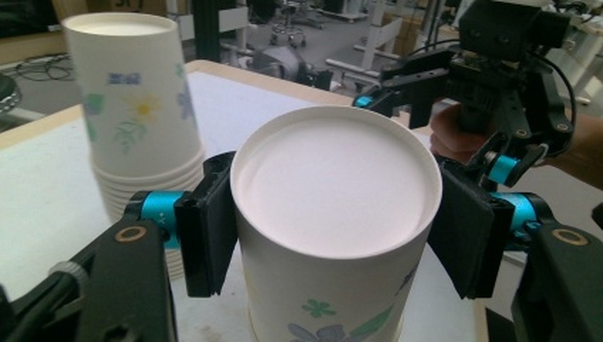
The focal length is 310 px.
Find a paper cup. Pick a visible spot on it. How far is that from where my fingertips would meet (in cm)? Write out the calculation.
Where the fingertips would meet: at (327, 191), depth ≈ 11.4 cm
Paper cup: at (336, 181), depth ≈ 8.9 cm
Ahead = object depth - fingertip depth = 8.9 - 11.4 = -2.5 cm
Right of the fingertips ≈ 0.0 cm
Down from the fingertips ≈ -0.4 cm
Total distance = √(ahead² + right² + down²) = √((-2.5)² + 0.0² + (-0.4)²) = 2.5 cm
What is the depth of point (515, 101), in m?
0.192
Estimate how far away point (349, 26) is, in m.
4.313
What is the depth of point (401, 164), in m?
0.092
